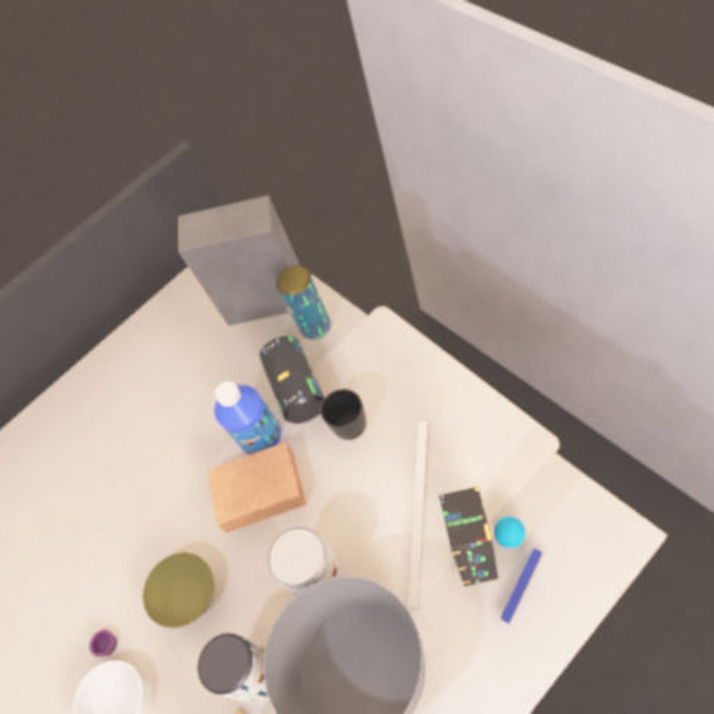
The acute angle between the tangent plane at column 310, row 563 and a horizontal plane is 0 degrees.
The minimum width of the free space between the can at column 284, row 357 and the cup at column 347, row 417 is 0.9 cm.
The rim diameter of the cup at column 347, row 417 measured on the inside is 5.8 cm.
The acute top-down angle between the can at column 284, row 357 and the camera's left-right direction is 67 degrees.
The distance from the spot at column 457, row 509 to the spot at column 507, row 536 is 15.3 cm.
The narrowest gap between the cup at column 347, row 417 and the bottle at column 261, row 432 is 7.3 cm.
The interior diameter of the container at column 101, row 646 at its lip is 2.6 cm.
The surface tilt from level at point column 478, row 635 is 0 degrees.
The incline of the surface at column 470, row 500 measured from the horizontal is 0 degrees.
